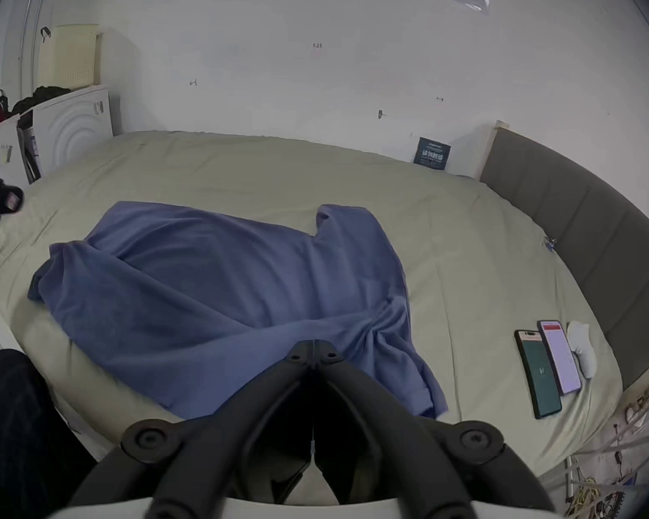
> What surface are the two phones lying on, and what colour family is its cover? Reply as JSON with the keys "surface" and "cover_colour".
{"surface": "bed", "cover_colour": "pale green"}
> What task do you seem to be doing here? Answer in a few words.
Handling or folding a blue cloth
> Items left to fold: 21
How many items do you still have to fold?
I have 21 items left to fold.
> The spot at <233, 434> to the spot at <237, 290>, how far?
~256 millimeters
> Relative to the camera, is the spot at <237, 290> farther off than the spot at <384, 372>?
yes
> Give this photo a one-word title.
Bedroom
